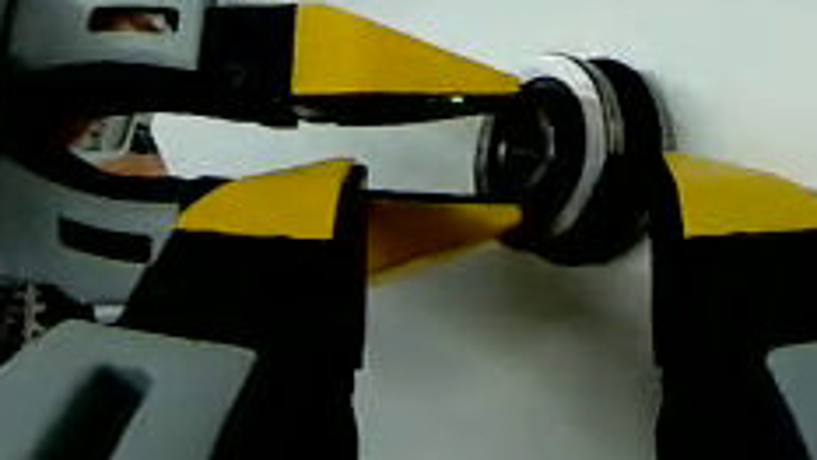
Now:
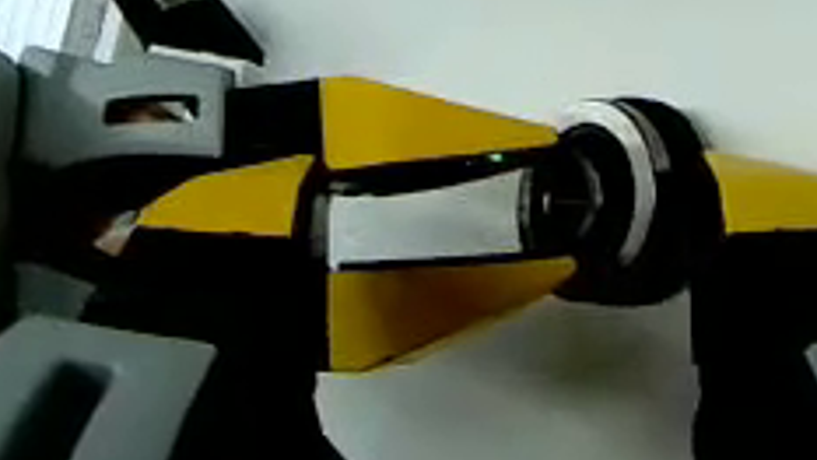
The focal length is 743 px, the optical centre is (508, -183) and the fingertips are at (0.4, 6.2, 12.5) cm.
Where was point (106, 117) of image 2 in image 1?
[92, 24]
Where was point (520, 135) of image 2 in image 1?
[484, 81]
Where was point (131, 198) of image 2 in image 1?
[109, 105]
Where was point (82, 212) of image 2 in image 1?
[59, 113]
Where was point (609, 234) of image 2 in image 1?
[557, 187]
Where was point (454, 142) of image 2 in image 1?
[420, 80]
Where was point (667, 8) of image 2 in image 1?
out of view
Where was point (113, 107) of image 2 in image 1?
[99, 14]
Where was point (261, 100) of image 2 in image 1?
[239, 20]
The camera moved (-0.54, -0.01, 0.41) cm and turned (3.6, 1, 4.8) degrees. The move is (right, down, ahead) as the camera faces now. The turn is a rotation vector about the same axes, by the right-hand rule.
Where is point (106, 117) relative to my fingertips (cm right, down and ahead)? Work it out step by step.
In image 1: (92, 24)
Lens distortion: too large to triangulate
Depth by eye: about 14.1 cm
Right of the camera: about -9.1 cm
Down from the camera: about 6.8 cm
From the fingertips = (right, down, depth) - fingertips = (-9.1, 6.8, 14.1) - (0.4, 6.2, 12.5) = (-9.5, 0.6, 1.6) cm
Would the fingertips close on that exact spot? no
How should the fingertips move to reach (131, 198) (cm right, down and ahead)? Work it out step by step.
In image 1: (109, 105)
Lens distortion: too large to triangulate
Depth by eye: about 13.8 cm
Right of the camera: about -8.6 cm
Down from the camera: about 8.7 cm
From the fingertips = (right, down, depth) - fingertips = (-8.6, 8.7, 13.8) - (0.4, 6.2, 12.5) = (-9.0, 2.5, 1.3) cm
Would the fingertips close on that exact spot? no
